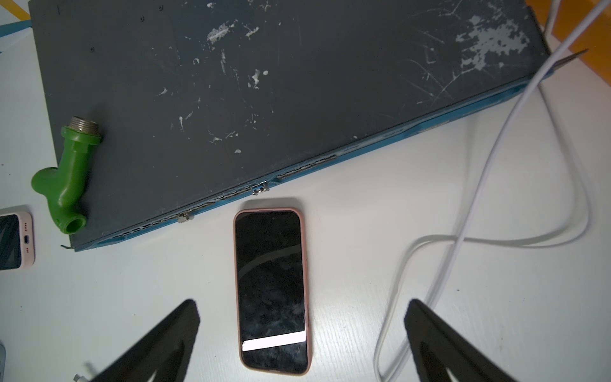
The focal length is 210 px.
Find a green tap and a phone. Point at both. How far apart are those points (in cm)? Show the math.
Green tap: pixel (56, 182), depth ≈ 20.7 cm
Phone: pixel (270, 237), depth ≈ 21.7 cm
Gap across the image ≈ 21.3 cm
Depth gap = 21.7 - 20.7 = 1.0 cm
Straight-line distance = sqrt(gap across the image^2 + depth gap^2) = sqrt(21.3^2 + 1.0^2) = 21.3 cm
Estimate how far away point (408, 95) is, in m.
0.159
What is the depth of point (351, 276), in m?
0.206
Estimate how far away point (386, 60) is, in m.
0.164
